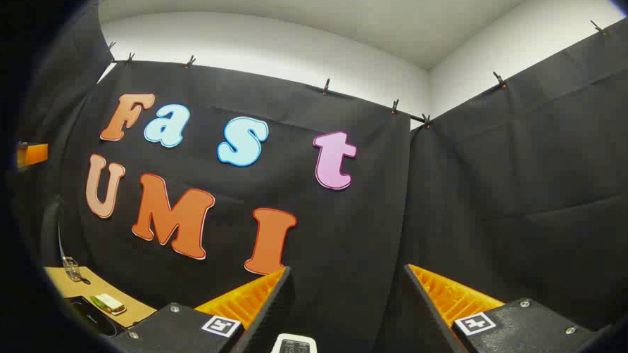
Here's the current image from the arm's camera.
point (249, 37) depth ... 1.80 meters
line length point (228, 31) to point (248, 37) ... 0.26 meters
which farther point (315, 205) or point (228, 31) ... Point (228, 31)
